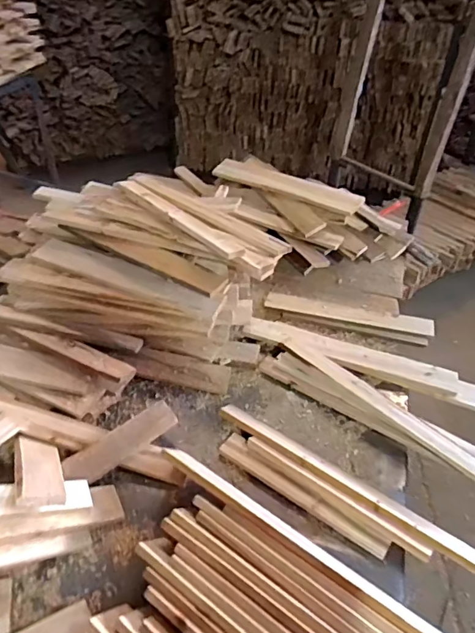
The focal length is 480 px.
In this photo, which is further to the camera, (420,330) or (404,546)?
(420,330)

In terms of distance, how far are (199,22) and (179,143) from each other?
619 millimetres

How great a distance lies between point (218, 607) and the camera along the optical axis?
2.114 ft

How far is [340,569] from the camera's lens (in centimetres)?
71.6

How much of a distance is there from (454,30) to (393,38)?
27.3 centimetres

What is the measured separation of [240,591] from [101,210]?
0.880m

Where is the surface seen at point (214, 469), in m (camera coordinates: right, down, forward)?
(-0.042, 0.283, 0.888)

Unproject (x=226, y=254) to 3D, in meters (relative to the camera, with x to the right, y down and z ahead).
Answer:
(-0.023, -0.124, 0.964)

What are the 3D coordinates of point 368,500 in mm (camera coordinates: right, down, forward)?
(218, 305, 795)

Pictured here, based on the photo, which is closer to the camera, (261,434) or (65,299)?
(261,434)

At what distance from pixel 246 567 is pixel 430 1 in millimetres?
2541

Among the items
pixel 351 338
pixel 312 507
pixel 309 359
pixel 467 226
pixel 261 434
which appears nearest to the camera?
pixel 312 507

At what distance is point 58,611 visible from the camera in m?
0.673

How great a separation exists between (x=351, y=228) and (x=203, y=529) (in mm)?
874

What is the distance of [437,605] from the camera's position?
4.177 feet

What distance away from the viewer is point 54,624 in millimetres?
664

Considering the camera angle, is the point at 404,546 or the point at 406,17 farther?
the point at 406,17

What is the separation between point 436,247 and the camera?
6.952 ft

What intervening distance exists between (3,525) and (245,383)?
0.521 meters

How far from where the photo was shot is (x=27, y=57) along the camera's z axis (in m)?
1.829

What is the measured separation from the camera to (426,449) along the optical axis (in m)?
0.862

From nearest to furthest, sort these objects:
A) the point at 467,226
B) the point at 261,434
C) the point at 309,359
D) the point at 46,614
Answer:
the point at 46,614, the point at 261,434, the point at 309,359, the point at 467,226

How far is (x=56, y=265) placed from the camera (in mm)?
1071
